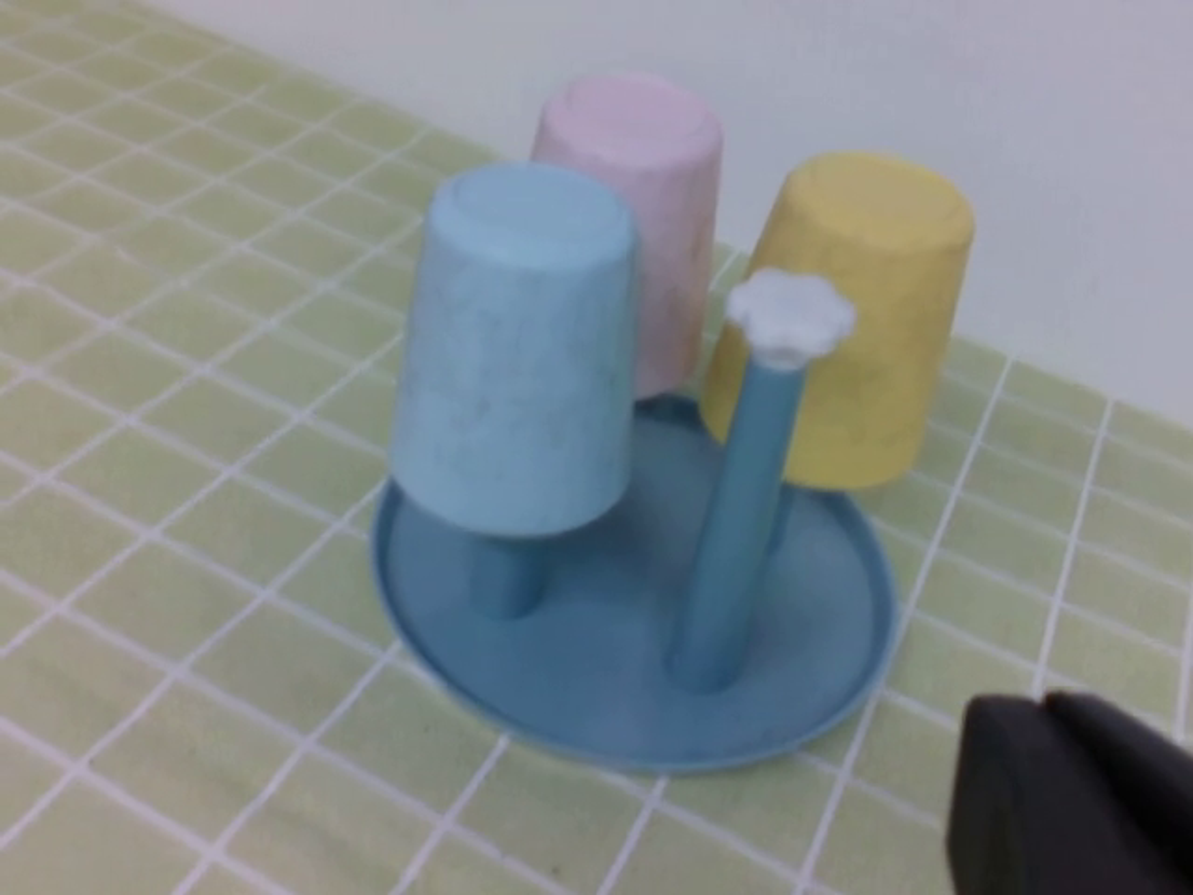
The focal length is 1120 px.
In the real world, the longest dimension of the cup is about 0.107 metres.
To fit around the cup, the fingers should spread 0.064 metres.
The z-distance from the camera to the stand is 0.369 metres.
The camera is separated from the cup by 0.297 metres.
